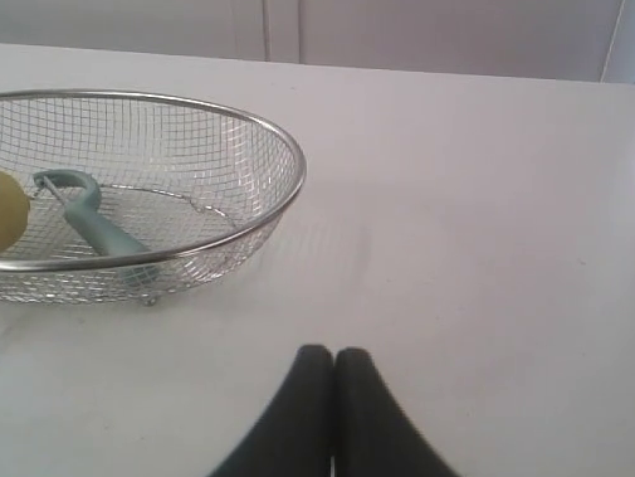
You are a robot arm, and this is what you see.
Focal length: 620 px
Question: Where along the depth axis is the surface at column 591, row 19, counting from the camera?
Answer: 0.899 metres

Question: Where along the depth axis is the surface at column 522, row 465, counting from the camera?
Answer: 0.287 metres

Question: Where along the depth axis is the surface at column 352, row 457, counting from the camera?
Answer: 0.081 metres

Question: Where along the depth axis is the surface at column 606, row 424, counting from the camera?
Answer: 0.304 metres

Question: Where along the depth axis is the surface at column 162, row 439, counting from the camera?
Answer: 0.302 metres

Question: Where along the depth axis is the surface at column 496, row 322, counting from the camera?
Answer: 0.365 metres

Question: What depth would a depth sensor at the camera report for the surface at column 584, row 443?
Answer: 0.296 metres

